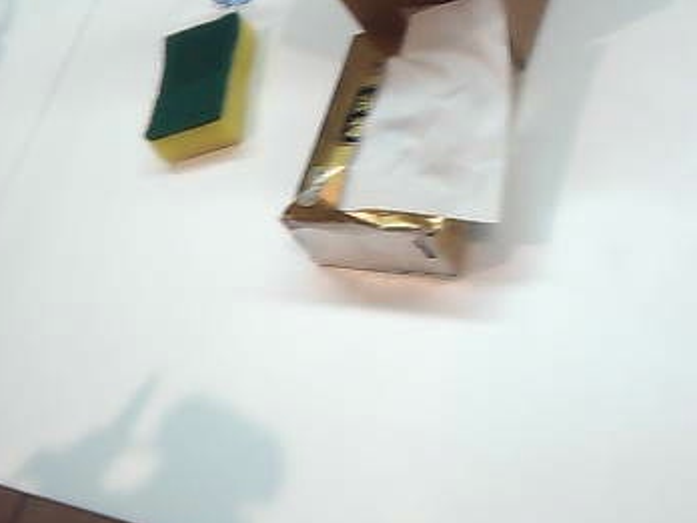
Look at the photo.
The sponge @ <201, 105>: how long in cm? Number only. 11
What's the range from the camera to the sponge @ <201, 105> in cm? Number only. 66
